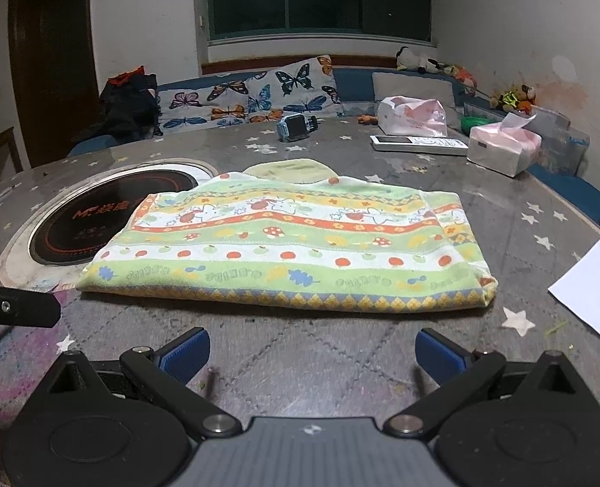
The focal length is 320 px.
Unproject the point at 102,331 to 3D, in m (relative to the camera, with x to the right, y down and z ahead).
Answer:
(-0.137, 0.060, 0.183)

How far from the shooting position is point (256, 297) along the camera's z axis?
189 millimetres

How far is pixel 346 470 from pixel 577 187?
1.767m

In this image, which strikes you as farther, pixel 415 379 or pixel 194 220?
pixel 194 220

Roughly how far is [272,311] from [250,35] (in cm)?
276.6

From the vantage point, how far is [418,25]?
95.25 inches

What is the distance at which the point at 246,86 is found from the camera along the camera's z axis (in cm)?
180.3

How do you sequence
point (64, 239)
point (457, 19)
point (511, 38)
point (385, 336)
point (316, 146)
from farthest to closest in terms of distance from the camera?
point (457, 19) > point (511, 38) > point (316, 146) > point (64, 239) > point (385, 336)

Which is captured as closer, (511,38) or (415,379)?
(415,379)

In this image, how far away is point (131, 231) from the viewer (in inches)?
9.77

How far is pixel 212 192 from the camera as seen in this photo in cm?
29.0

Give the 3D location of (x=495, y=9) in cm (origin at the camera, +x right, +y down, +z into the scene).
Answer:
(140.8, -175.1, 151.4)

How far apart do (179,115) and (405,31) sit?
2263 millimetres

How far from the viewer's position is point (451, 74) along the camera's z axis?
201.0 cm

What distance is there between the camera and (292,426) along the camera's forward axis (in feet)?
0.179

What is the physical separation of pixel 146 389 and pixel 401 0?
3.404 meters

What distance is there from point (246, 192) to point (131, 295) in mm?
135

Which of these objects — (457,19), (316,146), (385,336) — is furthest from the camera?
(457,19)

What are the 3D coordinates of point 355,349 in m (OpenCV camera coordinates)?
(0.031, 0.059, 0.170)

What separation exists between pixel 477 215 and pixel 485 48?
8.004 ft

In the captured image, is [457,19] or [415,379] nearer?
[415,379]

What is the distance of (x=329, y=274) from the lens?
0.195m

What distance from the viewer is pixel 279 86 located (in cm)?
181.8
